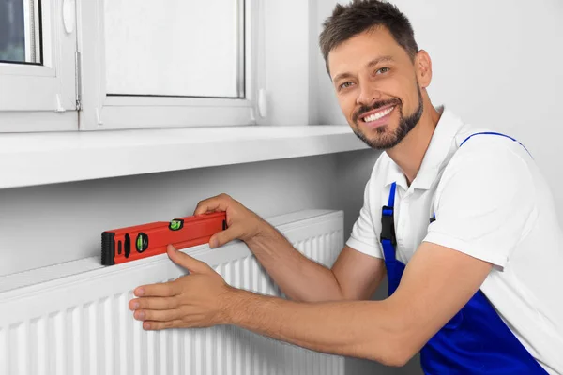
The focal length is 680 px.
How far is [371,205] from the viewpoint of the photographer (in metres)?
1.53

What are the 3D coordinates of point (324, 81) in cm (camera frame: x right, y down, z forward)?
(12, -30, 191)

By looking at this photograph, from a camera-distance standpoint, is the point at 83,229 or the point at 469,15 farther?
the point at 469,15

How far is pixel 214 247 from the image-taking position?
1246 mm

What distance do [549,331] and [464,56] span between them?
2.53 ft

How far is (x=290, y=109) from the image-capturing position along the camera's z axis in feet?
6.21

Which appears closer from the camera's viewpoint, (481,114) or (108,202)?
(108,202)

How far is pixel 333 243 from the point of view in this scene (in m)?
1.61

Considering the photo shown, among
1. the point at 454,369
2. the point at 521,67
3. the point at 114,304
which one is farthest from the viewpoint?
the point at 521,67

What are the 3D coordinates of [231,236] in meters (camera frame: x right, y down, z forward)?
(-0.10, 0.09, 1.29)

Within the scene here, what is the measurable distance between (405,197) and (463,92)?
0.48 metres

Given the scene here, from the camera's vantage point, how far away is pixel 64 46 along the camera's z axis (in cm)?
128

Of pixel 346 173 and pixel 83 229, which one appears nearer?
pixel 83 229

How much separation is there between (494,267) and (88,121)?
2.68 ft

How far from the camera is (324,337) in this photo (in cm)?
110

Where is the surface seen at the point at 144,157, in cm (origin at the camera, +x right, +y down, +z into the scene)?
(-21, -5, 105)

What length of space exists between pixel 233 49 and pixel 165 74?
0.97 feet

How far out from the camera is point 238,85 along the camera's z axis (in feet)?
6.02

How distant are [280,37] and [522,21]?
0.63 metres

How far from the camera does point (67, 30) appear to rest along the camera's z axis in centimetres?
128

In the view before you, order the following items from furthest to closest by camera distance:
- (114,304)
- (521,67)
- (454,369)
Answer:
(521,67) → (454,369) → (114,304)

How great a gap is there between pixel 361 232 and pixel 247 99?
0.52 meters

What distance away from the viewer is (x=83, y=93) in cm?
132
